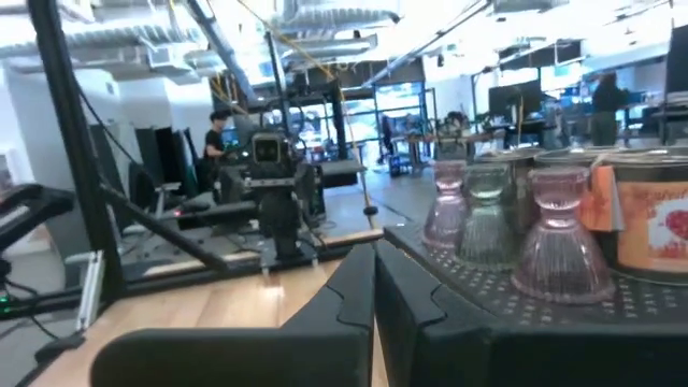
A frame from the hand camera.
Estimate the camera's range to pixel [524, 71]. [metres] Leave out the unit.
5.443
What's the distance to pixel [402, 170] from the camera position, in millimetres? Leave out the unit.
6167
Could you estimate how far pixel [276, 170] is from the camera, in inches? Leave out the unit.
23.0
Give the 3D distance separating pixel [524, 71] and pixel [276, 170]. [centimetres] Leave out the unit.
601.4
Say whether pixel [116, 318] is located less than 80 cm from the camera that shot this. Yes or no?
yes
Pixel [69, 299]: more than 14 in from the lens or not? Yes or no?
yes
